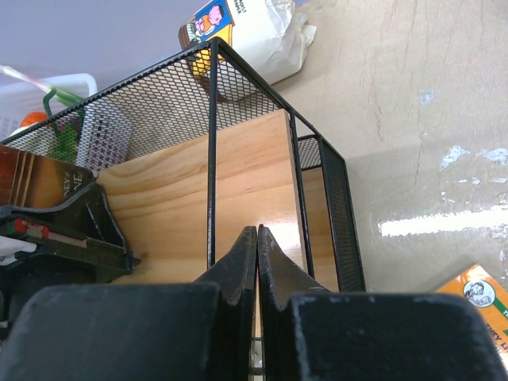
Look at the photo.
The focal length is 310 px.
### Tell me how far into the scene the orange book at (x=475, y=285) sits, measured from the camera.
~26.8 cm.

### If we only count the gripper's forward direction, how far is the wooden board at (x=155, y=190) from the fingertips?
~9.1 cm.

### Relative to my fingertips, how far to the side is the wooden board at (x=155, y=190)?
Left 8.7 cm.

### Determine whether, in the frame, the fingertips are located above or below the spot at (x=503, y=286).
Above.

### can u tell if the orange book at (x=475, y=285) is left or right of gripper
Right.

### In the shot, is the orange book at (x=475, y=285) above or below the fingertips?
Below.

